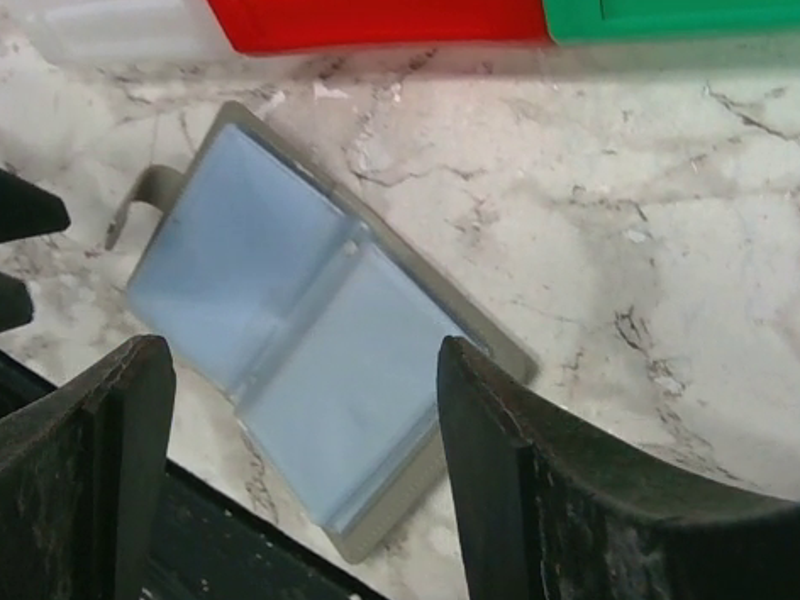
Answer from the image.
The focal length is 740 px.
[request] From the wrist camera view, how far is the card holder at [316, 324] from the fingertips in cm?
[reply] 12.8
